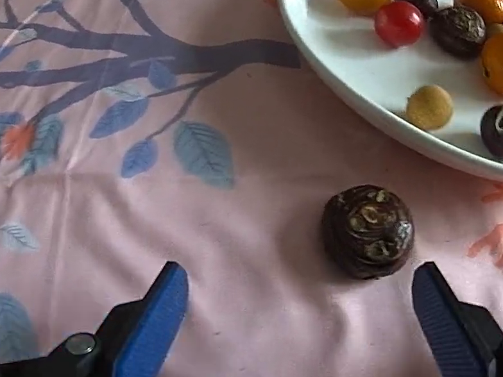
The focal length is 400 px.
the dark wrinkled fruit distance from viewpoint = 6 inches
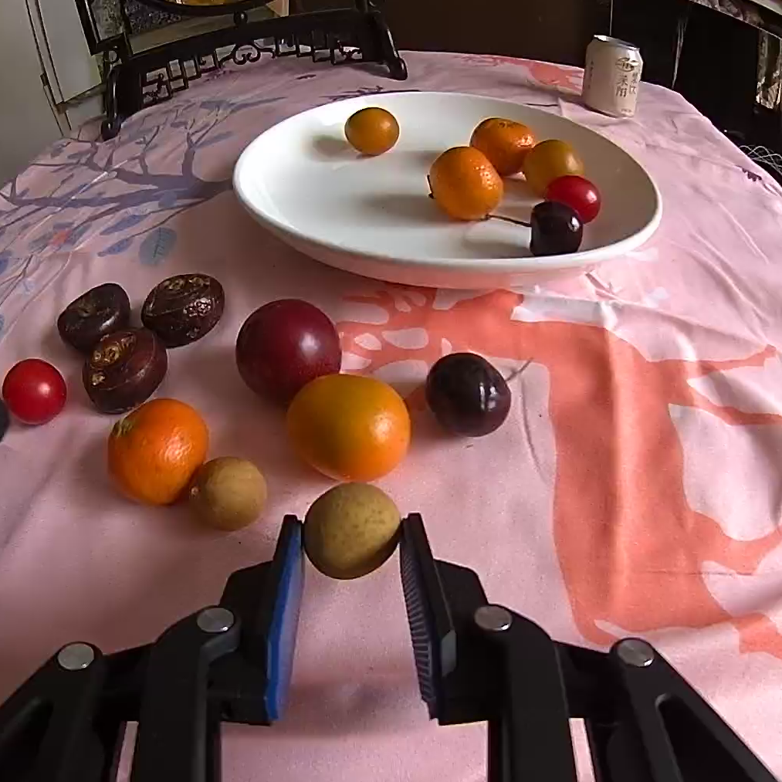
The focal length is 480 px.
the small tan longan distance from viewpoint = 4 inches
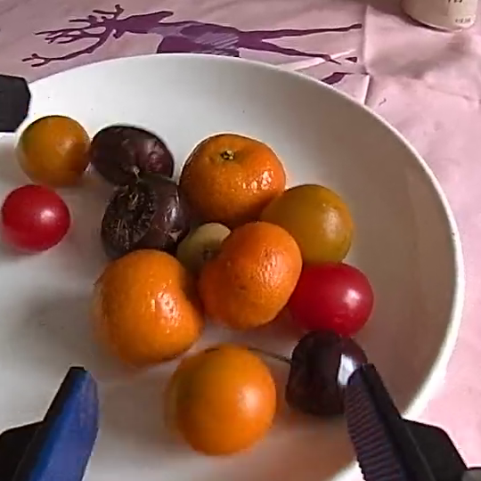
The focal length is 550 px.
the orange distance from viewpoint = 6 inches
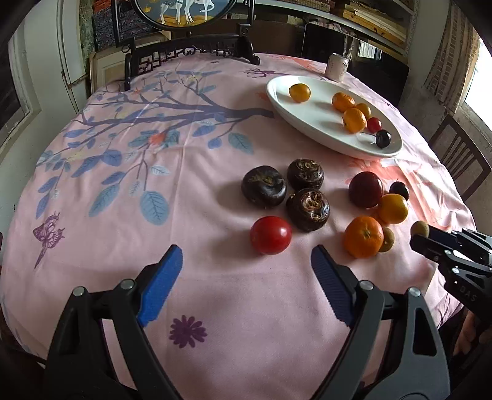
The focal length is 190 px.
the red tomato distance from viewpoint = 5 inches
